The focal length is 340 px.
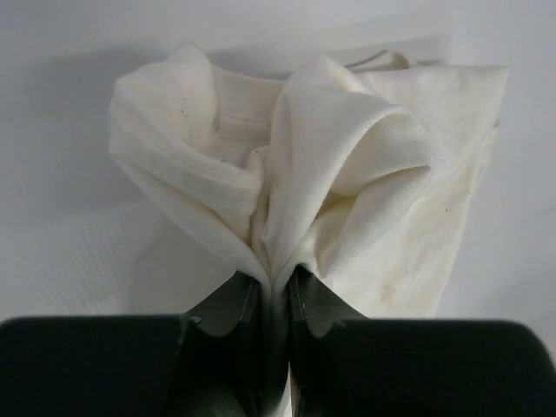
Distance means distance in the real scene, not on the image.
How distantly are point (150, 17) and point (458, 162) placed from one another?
8.02 inches

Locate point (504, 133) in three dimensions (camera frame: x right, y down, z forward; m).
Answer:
(0.175, -0.063, 0.262)

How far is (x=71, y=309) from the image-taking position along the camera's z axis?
187 millimetres

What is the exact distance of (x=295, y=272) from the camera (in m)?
0.109

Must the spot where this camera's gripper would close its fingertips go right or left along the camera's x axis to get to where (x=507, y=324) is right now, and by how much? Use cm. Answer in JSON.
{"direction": "right", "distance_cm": 2.4}

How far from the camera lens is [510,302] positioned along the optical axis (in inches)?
13.14

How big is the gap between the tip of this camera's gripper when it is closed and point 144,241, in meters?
0.084

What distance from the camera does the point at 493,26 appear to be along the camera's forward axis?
23.0 centimetres

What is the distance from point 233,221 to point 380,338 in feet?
0.291

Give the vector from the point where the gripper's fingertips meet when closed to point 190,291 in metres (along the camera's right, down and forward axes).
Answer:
(-0.053, 0.030, 0.059)

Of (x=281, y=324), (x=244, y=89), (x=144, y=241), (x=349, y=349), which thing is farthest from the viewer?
(x=144, y=241)

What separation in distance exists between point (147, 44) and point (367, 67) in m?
0.122

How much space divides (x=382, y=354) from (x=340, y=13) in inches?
8.03

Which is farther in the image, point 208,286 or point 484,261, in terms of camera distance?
point 484,261

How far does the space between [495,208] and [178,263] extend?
258mm

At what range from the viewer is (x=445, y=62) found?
0.736 feet

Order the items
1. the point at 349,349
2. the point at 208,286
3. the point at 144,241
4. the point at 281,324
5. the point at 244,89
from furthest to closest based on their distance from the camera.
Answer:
the point at 208,286, the point at 144,241, the point at 244,89, the point at 281,324, the point at 349,349

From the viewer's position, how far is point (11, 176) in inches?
6.26

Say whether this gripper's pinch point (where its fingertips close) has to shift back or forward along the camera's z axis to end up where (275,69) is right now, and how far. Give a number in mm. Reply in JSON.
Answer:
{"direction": "forward", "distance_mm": 37}

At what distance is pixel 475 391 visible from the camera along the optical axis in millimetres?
30

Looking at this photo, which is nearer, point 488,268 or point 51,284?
point 51,284

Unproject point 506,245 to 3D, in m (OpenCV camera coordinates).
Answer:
(0.203, 0.028, 0.304)

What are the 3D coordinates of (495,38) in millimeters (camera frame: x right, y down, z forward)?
(149, -121, 233)

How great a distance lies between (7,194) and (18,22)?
0.076 meters

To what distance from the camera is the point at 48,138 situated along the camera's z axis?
16.0cm

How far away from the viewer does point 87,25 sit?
152 millimetres
